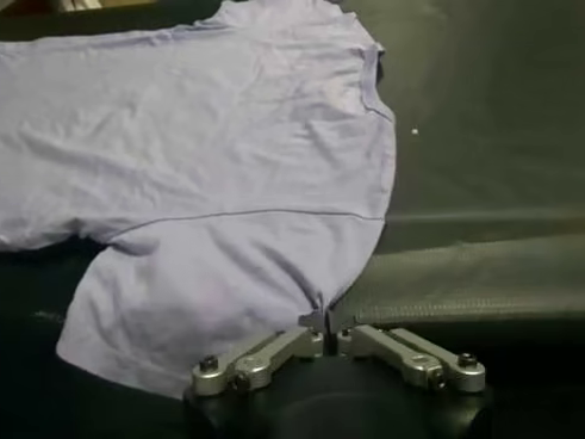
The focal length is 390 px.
From the viewpoint of this photo, the point at (185, 257) is 264 mm away.
Given the point at (45, 84) and the T-shirt at (185, 155), the farther one from the lens is the point at (45, 84).
The 3D distance between the point at (272, 175) and the T-shirt at (185, 155) comes to 92 mm.
The depth of the point at (231, 300) is 252 mm.
